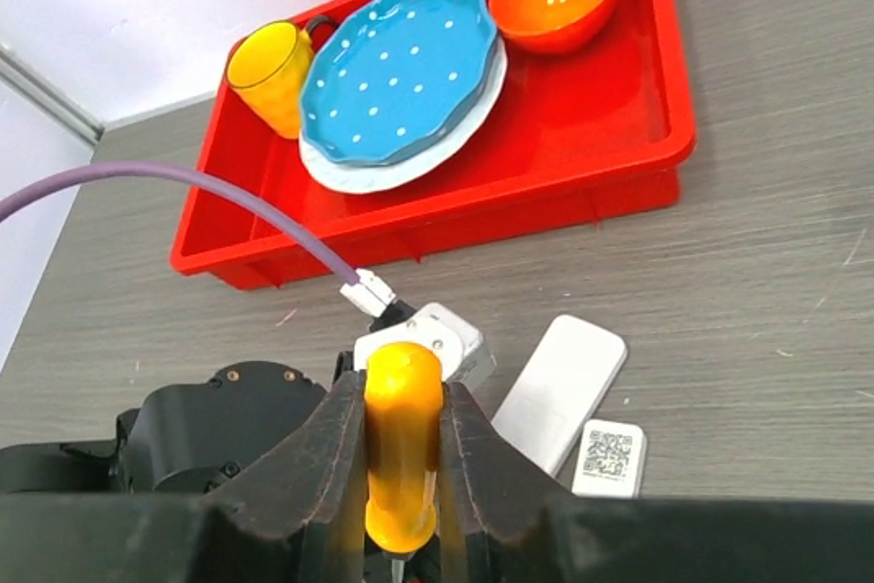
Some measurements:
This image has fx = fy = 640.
If I put my fingers on the right side of the QR code, from the camera's view, are they between the QR code and the yellow cup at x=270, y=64?
Answer: no
If you nudge a selection box from the yellow cup to the QR code on this image using arrow keys, do you press left or right?
Answer: right
If a background remover erased everything farther away than the nearer of the QR code and the yellow cup, would the QR code survive?
Answer: yes
